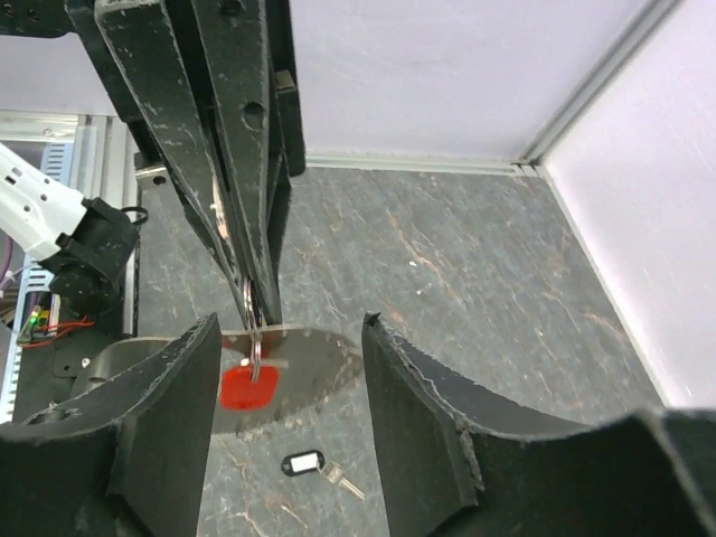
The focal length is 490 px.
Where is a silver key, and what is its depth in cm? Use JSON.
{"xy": [332, 472], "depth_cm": 52.6}
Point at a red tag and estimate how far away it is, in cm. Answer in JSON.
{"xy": [244, 394], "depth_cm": 19.0}
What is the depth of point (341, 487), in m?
0.52
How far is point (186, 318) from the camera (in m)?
0.59
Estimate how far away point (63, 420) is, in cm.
7.1
